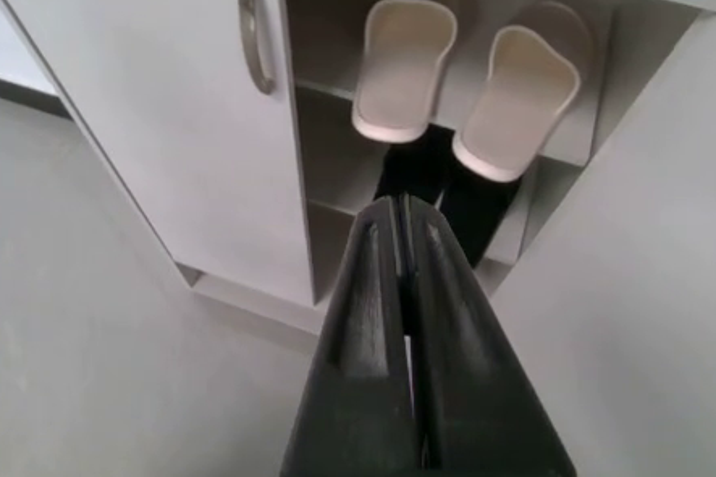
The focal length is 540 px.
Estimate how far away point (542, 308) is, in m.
0.577
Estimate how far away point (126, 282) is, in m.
1.142
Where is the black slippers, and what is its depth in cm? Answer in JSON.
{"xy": [482, 204], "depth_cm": 76.2}
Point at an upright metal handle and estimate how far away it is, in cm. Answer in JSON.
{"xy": [251, 34], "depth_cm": 41.5}
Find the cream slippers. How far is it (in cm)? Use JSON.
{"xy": [403, 63], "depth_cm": 55.4}
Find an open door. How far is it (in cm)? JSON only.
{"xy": [687, 325], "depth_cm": 36.5}
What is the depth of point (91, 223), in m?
1.191
